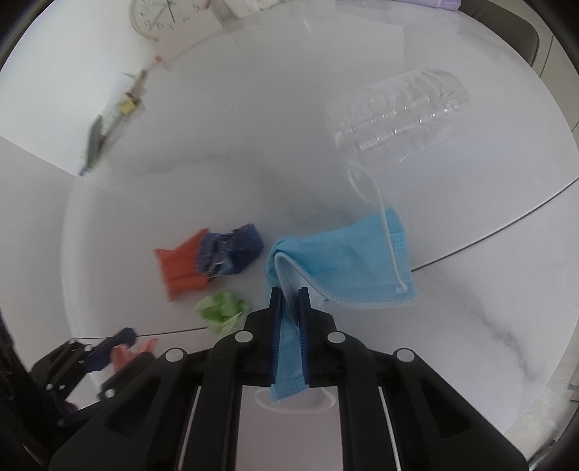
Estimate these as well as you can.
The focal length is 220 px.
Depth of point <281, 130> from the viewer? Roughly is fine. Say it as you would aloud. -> Eight inches
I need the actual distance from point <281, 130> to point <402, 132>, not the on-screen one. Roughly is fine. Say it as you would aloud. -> Five inches
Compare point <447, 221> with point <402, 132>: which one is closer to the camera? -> Point <447, 221>
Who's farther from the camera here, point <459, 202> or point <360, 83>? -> Point <360, 83>
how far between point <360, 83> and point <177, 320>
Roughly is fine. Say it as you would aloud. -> Thirteen inches
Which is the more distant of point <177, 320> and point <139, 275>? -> Point <139, 275>
